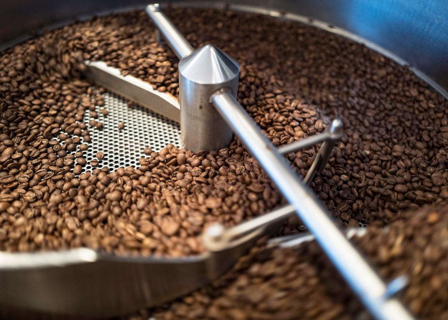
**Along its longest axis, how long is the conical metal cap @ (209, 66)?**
6.5cm.

